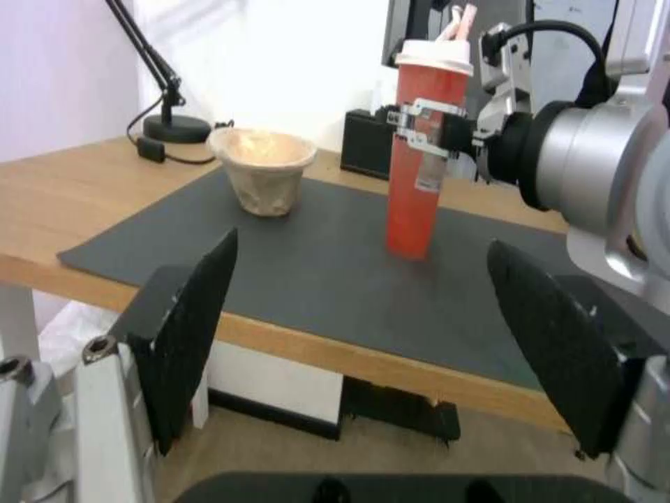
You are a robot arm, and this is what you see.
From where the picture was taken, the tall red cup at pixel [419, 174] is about 393 mm away.
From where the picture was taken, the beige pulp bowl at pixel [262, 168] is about 402 mm away.
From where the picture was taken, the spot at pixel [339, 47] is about 849 mm away.
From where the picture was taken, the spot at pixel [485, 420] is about 1415 mm away.
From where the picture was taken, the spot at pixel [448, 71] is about 353 mm away.
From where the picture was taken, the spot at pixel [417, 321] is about 338 mm away.
